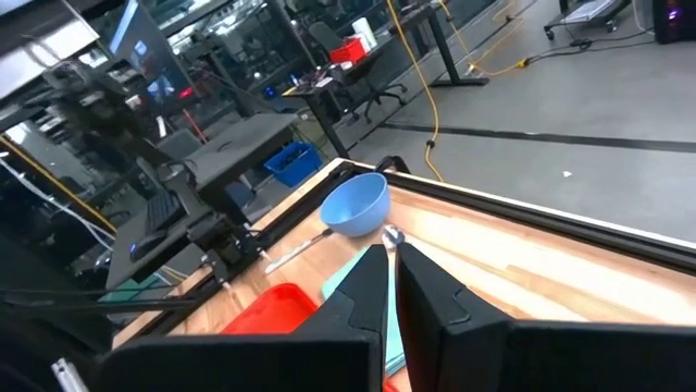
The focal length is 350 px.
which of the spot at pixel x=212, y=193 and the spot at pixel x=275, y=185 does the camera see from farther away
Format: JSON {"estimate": "spot at pixel x=275, y=185"}
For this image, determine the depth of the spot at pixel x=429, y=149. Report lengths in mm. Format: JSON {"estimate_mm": 2641}
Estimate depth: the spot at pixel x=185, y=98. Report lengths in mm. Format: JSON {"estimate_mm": 1126}
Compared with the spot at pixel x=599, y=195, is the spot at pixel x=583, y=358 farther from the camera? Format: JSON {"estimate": false}
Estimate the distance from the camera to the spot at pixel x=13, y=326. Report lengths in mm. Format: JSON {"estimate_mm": 642}
